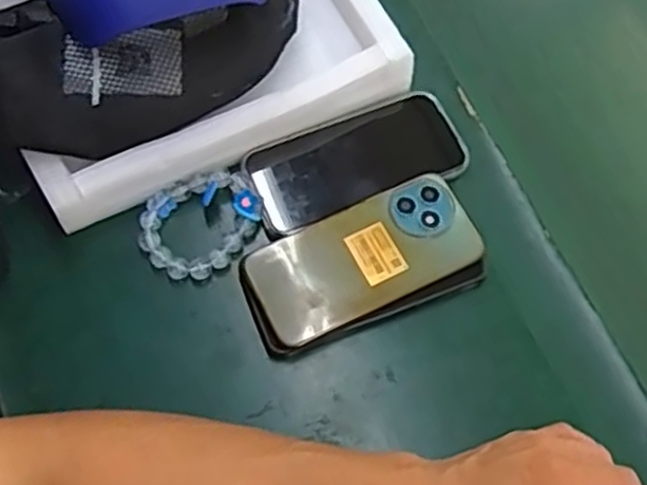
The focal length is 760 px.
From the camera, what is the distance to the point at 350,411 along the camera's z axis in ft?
1.673

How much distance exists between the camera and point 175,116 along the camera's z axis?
538mm

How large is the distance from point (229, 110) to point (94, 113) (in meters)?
0.093

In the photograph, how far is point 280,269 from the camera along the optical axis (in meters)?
0.523

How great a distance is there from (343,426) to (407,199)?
0.541 ft

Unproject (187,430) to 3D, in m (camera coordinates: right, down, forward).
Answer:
(-0.079, 0.109, 0.445)

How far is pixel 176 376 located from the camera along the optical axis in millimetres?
517

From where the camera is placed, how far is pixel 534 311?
0.554m

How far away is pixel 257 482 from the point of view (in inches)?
16.93

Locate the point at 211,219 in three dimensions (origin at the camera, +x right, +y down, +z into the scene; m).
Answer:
(-0.083, -0.017, 0.566)

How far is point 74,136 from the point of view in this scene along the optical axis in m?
0.521

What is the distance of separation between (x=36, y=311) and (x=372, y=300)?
0.233 metres

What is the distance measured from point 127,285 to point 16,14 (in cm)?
21.5

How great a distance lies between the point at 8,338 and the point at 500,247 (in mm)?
354

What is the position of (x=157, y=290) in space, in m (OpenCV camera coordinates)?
(-0.117, 0.033, 0.540)

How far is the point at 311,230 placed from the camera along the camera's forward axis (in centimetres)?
53.9

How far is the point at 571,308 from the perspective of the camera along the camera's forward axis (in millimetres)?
551

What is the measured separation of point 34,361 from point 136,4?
0.808ft
